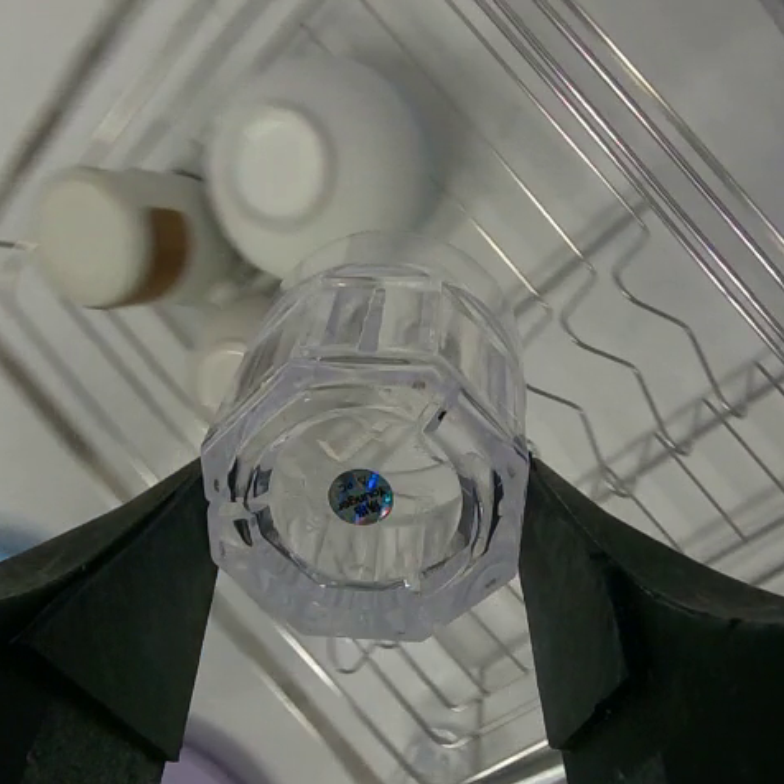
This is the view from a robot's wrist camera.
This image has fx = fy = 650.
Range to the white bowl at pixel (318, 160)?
approx. 29.5 centimeters
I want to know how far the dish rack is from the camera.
approx. 34.8 centimeters
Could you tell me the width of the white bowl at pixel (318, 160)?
approx. 10.7 centimeters
